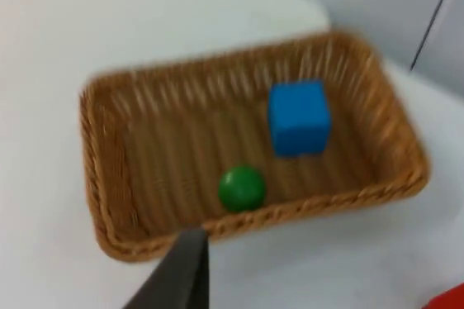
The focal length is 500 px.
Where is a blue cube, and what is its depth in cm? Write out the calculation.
Pixel: (300, 121)
Opposite edges: (294, 82), (303, 153)
Size in the image = √((303 − 294)² + (153 − 82)²) = 72 px
True size ≈ 7.4 cm
Depth = focal length × true size ÷ size in the image = 500 × 7.4 ÷ 72 = 51.4 cm
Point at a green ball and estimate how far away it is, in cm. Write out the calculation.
Pixel: (243, 187)
Opposite edges: (219, 189), (265, 189)
Size in the image = 265 − 219 = 46 px
True size ≈ 4.5 cm
Depth = focal length × true size ÷ size in the image = 500 × 4.5 ÷ 46 = 48.9 cm
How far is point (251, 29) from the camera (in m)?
0.666
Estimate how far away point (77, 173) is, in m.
0.529
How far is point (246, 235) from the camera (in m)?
0.488
